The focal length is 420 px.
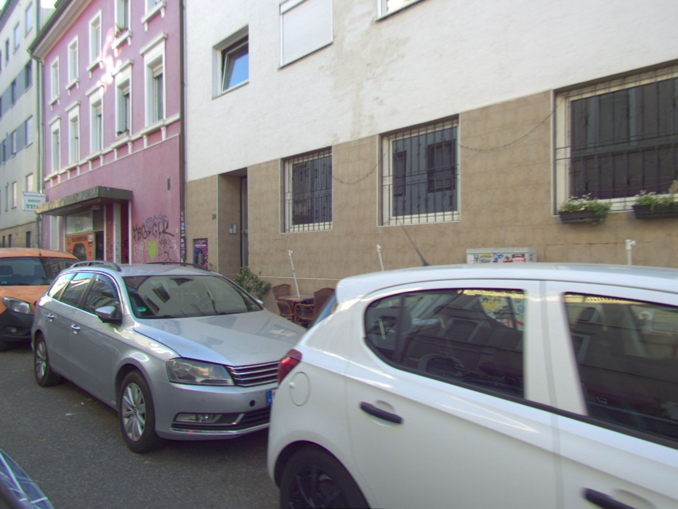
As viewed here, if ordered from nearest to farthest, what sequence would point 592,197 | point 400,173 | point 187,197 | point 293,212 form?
1. point 592,197
2. point 400,173
3. point 293,212
4. point 187,197

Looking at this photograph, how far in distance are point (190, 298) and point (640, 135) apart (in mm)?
8834

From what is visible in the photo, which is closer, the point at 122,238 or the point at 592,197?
the point at 592,197

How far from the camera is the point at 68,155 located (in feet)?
57.3

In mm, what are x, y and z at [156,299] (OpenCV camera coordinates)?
(-2599, 623, 6015)

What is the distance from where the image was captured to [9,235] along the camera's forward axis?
24662mm

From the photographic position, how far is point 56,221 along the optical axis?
19.0 m

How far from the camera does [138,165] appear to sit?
12620 millimetres

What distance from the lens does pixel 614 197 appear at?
15.6ft

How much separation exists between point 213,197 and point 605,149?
7.97m

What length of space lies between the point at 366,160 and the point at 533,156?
8.60 ft

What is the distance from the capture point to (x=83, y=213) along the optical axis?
628 inches

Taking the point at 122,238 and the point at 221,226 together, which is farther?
the point at 122,238

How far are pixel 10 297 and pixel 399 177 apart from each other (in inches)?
264

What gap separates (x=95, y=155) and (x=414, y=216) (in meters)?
13.2

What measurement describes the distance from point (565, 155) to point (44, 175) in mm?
22138

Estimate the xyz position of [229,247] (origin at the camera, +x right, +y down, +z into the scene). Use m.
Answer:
(-2.61, -0.17, 10.08)

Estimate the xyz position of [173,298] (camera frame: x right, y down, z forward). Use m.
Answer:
(-1.98, 0.51, 5.07)

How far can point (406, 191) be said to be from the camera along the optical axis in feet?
22.3

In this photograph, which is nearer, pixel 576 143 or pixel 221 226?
pixel 576 143

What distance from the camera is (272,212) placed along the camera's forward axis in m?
8.59

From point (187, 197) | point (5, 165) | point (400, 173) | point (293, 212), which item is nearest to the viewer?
point (400, 173)

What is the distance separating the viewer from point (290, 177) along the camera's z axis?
8.43 meters
